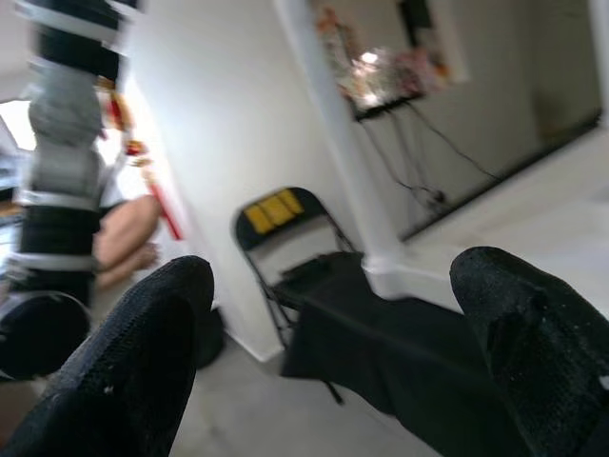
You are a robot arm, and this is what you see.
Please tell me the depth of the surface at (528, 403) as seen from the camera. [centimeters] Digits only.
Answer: 7.0
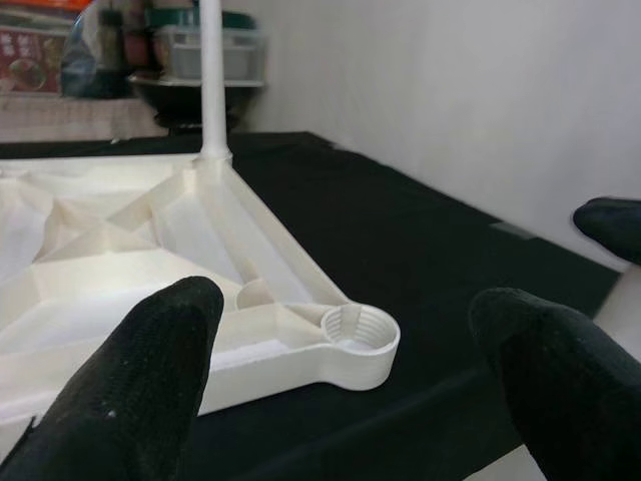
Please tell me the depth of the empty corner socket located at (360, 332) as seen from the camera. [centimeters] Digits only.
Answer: 29.2
